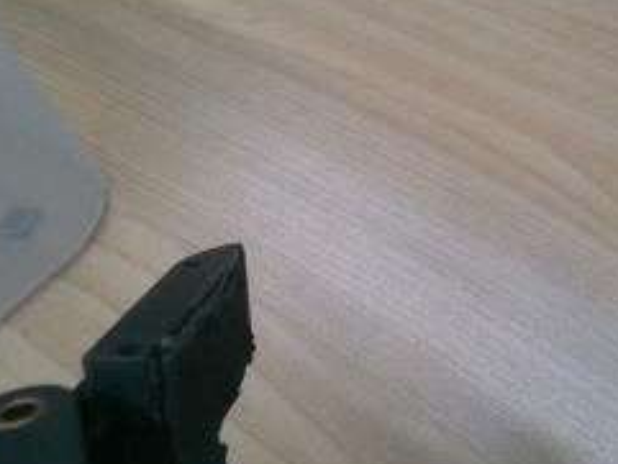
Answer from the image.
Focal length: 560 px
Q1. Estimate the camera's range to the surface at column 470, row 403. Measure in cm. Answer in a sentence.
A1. The surface at column 470, row 403 sits 13.3 cm from the camera.

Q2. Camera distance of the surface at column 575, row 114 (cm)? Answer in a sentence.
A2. Looking through the camera, the surface at column 575, row 114 is about 17.8 cm away.

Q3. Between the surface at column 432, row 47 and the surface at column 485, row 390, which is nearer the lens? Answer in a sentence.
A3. For the surface at column 485, row 390 versus the surface at column 432, row 47, closer to the camera is the surface at column 485, row 390.

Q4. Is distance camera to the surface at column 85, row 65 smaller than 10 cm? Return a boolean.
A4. False

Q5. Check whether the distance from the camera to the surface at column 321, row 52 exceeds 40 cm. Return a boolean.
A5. False

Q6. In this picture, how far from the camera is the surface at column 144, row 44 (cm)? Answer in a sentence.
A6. From where the picture was taken, the surface at column 144, row 44 is about 23.7 cm away.

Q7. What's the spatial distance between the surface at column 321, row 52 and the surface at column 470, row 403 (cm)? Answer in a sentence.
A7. Going straight from the surface at column 321, row 52 to the surface at column 470, row 403 covers 14.4 cm.

